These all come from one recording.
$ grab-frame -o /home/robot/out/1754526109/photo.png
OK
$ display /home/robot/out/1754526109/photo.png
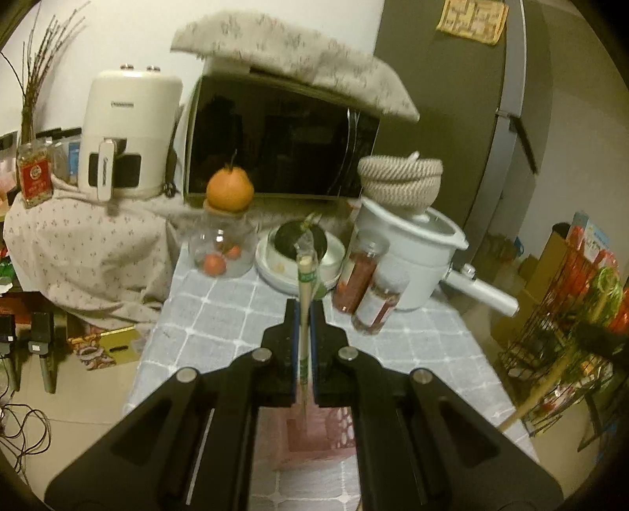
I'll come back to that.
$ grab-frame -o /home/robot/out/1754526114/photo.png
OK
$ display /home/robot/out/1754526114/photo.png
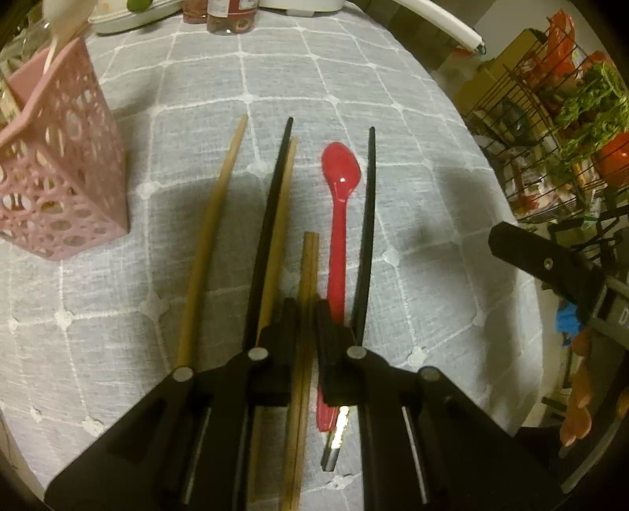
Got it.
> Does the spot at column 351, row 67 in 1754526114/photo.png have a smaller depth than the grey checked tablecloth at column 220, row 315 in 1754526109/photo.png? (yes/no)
yes
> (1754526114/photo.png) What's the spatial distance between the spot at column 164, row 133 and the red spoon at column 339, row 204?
about 5.1 inches
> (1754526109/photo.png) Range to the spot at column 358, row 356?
about 3.0 inches
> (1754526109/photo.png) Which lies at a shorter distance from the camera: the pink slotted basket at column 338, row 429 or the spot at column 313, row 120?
the pink slotted basket at column 338, row 429
